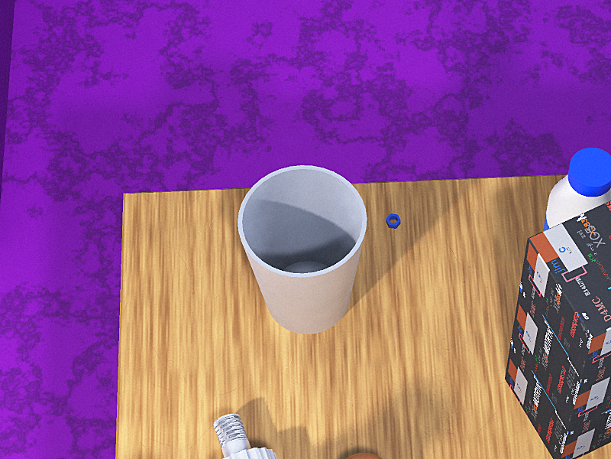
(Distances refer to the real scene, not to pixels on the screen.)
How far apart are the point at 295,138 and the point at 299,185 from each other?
48.11 inches

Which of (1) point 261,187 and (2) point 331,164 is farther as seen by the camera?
(2) point 331,164

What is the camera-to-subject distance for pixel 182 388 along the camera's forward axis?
119.8 centimetres

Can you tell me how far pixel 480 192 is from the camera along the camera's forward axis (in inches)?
50.00

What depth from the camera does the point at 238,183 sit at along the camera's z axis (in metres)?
2.353

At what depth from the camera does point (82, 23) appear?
2.501m

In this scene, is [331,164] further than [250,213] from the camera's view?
Yes

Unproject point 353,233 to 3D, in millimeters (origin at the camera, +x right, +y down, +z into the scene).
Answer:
(33, 3, 1172)

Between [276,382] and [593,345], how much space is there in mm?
283

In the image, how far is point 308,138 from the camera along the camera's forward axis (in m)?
2.386

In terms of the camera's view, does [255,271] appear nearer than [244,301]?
Yes

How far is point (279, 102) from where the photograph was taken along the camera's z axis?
241.9 centimetres

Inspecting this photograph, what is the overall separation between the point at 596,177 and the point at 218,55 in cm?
142.7

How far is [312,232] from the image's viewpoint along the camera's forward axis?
121.2 centimetres

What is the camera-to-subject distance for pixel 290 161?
2.368 m

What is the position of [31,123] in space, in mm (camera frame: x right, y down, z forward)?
(-393, -152, 2415)

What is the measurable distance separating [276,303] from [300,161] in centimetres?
120.1
